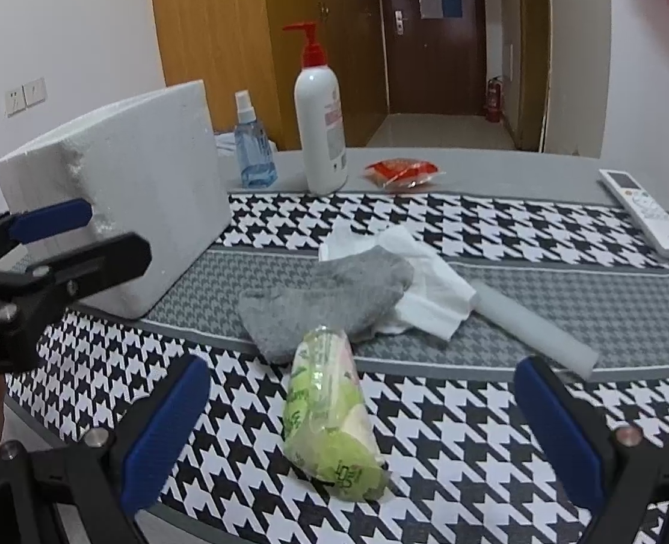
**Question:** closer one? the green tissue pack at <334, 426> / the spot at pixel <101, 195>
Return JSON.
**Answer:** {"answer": "green tissue pack at <334, 426>"}

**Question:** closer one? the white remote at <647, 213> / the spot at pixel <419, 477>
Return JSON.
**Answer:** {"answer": "spot at pixel <419, 477>"}

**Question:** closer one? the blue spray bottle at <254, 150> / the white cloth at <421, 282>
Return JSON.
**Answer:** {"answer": "white cloth"}

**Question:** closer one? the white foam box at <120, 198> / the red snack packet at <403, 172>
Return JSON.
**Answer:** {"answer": "white foam box"}

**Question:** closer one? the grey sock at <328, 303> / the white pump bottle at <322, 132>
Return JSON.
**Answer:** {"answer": "grey sock"}

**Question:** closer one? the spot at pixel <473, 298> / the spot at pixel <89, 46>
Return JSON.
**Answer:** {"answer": "spot at pixel <473, 298>"}

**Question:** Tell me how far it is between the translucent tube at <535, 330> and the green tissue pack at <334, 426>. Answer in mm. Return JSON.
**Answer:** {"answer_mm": 141}

